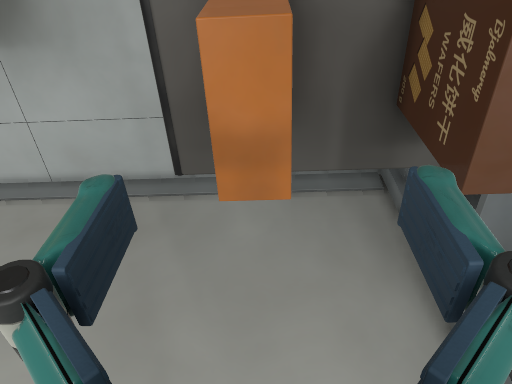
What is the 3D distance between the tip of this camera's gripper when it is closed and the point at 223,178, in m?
0.14

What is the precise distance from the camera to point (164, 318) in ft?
2.73

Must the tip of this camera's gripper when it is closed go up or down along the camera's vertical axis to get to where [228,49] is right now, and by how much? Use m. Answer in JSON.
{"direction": "up", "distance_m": 0.086}

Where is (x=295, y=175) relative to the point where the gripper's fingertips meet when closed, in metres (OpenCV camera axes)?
(0.127, -0.056, 1.117)

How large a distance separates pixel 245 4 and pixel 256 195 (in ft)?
0.42

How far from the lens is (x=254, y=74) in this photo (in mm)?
233

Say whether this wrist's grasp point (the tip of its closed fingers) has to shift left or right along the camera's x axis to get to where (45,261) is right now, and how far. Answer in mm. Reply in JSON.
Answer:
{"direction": "left", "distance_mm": 58}

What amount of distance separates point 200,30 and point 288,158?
0.10m

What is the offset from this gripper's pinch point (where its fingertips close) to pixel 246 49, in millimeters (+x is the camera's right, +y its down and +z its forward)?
(-9, -86, 88)

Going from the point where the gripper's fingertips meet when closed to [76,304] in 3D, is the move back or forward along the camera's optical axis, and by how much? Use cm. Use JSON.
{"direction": "back", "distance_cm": 3.3}

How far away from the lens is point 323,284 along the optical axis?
0.89 metres

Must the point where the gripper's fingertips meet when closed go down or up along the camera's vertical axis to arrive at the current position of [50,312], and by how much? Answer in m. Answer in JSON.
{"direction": "down", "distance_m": 0.025}

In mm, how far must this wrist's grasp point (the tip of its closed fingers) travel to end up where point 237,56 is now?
124

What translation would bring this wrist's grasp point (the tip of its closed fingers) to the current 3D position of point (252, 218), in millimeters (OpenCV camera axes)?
(-13, 74, 963)

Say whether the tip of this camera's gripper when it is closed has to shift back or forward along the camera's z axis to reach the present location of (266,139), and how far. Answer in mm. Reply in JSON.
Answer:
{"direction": "forward", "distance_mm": 123}

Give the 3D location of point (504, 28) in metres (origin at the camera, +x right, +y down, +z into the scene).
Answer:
(0.146, -0.096, 0.225)

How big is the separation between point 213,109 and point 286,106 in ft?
0.15

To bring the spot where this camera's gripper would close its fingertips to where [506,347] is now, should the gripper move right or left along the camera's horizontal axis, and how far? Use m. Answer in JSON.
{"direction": "right", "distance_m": 0.050}

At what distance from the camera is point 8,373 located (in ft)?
2.45

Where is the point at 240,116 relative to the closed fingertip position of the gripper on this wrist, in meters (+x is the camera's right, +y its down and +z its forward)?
(-0.013, -0.051, 0.113)
